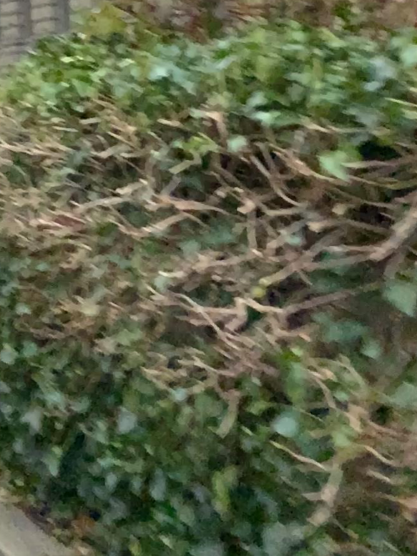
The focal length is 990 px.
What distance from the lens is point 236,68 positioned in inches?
97.0

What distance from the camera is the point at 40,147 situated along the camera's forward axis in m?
3.22

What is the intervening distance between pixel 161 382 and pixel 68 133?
958mm

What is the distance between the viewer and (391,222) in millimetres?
1911

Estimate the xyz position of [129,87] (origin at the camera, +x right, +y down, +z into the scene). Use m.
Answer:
(-0.22, -0.54, 2.76)

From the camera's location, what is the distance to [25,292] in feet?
10.4

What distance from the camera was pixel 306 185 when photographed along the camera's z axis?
234 centimetres

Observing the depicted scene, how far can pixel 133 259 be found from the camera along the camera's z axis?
2742 millimetres

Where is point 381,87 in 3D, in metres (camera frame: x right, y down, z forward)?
(0.35, -0.38, 1.95)

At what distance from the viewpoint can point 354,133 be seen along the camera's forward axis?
193 cm

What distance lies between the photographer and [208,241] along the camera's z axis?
100 inches

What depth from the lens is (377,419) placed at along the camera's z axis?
2.13 meters

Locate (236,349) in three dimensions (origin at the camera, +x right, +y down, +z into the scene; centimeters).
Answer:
(6, 15, 210)
